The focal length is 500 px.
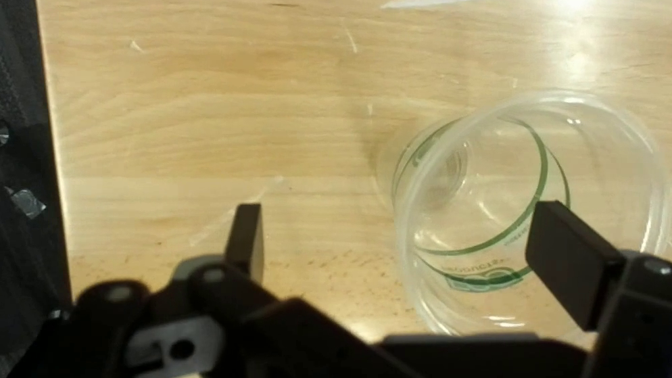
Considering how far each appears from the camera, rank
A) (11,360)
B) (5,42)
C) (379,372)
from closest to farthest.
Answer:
(379,372) < (5,42) < (11,360)

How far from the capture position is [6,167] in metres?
1.014

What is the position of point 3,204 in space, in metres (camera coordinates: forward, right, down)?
(1.030, -0.704, 0.033)

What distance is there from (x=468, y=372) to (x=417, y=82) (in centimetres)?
20.2

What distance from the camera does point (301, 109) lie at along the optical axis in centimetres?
26.1

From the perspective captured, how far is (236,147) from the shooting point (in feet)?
0.853

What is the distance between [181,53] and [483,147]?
167 millimetres

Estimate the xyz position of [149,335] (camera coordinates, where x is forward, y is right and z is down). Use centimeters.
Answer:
(9.6, -3.7, 2.9)

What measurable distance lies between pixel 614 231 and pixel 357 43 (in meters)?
0.185

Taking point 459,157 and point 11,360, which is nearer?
point 459,157

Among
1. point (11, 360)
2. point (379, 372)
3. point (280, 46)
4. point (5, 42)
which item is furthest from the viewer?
point (11, 360)

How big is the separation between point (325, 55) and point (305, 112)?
0.031 metres

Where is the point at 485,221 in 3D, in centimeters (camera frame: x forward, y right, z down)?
(28.4, 8.5, 1.9)

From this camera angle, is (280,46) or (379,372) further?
(280,46)

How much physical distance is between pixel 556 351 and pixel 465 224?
0.196 metres

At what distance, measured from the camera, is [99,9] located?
0.782 ft

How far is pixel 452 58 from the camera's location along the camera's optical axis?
266 millimetres

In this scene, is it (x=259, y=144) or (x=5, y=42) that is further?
(x=5, y=42)

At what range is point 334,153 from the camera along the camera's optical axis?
0.267m

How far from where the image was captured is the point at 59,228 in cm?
105.3

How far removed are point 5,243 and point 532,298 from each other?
1.123m

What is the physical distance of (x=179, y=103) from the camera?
25.2 cm

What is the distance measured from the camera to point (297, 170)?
26.6 cm
